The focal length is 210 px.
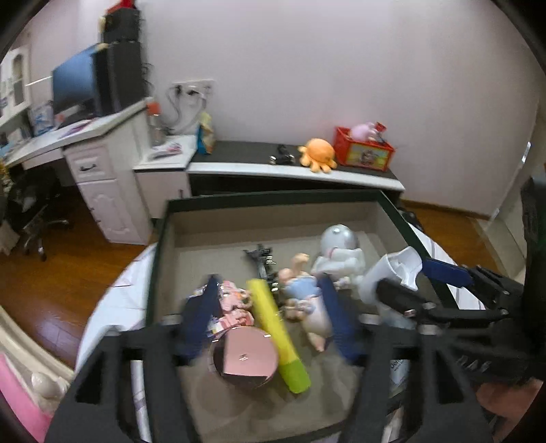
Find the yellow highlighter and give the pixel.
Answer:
[277,336]

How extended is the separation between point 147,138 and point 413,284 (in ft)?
4.198

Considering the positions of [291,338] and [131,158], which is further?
[131,158]

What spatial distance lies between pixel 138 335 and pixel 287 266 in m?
0.186

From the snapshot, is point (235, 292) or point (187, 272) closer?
point (235, 292)

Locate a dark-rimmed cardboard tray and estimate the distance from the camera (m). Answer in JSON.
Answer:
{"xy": [160, 259], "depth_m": 0.181}

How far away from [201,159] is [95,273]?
3.022ft

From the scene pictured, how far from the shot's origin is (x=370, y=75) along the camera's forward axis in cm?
89.6

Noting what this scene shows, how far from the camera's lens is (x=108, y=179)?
749mm

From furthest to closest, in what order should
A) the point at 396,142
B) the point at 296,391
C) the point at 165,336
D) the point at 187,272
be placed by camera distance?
1. the point at 396,142
2. the point at 187,272
3. the point at 296,391
4. the point at 165,336

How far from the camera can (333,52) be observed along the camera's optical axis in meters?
0.824

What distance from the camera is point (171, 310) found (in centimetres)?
17.7

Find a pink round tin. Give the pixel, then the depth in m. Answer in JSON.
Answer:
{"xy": [246, 357], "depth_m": 0.116}

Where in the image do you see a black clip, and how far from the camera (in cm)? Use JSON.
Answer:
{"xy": [262, 262], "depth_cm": 22.1}

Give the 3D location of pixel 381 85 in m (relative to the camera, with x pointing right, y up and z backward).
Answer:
(0.687, 0.842, -0.932)

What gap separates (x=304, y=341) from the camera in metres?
0.173

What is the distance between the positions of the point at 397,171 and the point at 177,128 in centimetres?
158.0

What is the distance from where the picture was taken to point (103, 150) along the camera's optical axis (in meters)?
0.646

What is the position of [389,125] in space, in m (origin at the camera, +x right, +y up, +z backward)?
(0.809, 0.655, -1.117)

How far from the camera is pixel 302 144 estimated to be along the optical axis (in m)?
1.237

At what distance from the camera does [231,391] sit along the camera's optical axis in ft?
0.442
